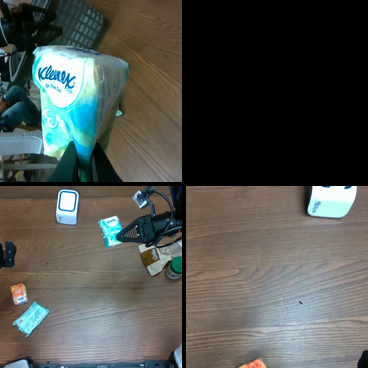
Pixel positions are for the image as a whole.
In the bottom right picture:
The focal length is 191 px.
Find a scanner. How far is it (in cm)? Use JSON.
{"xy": [332, 200], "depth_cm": 38.3}
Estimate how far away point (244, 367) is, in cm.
32.6
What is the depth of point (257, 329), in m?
0.37
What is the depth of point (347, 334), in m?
0.37
